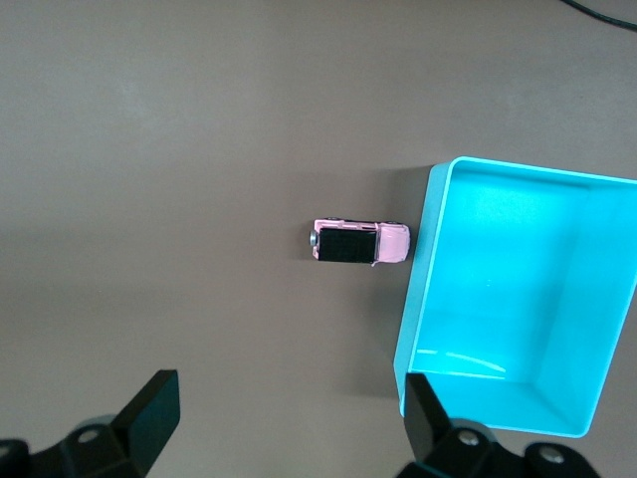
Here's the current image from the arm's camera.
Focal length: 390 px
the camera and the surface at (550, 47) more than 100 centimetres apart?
nope
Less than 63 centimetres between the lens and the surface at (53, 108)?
yep
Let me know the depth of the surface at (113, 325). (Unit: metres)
0.553
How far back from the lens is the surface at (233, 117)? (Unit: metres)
0.494
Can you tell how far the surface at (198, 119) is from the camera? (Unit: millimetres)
495
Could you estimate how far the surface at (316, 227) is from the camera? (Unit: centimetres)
49.7
